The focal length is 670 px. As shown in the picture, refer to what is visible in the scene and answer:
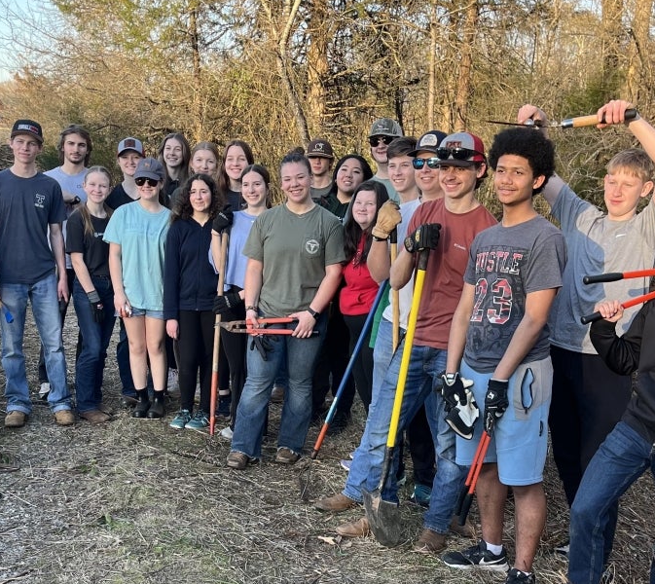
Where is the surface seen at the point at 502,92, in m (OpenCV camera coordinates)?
(2.60, -2.97, 9.96)

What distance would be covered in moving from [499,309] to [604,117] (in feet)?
3.33

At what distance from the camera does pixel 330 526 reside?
3861 millimetres

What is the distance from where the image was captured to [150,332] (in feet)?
16.3

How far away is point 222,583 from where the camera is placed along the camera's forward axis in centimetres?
331

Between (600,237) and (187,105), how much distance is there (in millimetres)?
10303

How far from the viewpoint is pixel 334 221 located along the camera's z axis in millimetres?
4290

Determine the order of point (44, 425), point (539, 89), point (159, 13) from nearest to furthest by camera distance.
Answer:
point (44, 425), point (539, 89), point (159, 13)

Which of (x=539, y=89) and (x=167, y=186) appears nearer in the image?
(x=167, y=186)

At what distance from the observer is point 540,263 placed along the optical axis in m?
2.94

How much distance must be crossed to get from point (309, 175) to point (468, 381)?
5.75 feet

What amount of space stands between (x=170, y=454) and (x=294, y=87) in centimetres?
783

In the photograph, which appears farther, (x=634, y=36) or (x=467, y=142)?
(x=634, y=36)

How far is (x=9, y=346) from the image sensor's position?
485cm

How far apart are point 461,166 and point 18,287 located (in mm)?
3376

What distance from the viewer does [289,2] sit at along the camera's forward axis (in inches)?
404

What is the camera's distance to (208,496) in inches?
159

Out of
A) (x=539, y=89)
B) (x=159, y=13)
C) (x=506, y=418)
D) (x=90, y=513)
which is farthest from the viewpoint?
(x=159, y=13)

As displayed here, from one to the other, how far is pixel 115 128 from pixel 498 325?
11.6 metres

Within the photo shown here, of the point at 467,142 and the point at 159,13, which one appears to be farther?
the point at 159,13

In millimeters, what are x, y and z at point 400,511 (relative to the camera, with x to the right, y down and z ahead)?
(413, 1253, 3948)

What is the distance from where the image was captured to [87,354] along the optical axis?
5075mm

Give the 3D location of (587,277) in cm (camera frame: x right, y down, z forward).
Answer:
(109, -6, 289)
